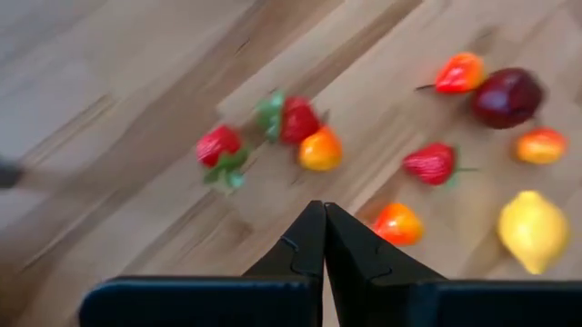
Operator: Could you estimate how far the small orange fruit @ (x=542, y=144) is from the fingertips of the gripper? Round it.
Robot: 24 centimetres
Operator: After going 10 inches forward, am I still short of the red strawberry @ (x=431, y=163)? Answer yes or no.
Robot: no
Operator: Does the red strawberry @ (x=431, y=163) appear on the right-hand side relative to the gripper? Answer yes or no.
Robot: yes
